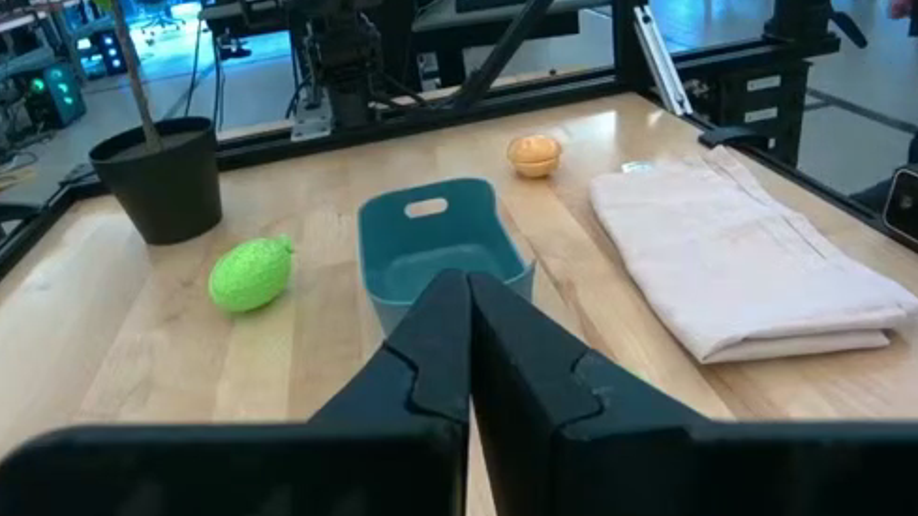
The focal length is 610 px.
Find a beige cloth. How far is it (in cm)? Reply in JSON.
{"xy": [755, 291], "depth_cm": 36.7}
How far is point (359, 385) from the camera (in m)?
0.066
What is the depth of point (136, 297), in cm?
52.2
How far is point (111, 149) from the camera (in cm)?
62.2
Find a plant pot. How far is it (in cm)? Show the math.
Location: (162, 182)
Edge pixels: (116, 196), (217, 169)
Apparent size = √((217 - 116)² + (196 - 169)²) = 105 px
Actual size ≈ 9.6 cm
Distance = focal length × actual size / apparent size = 610 × 9.6 / 105 = 55.8 cm
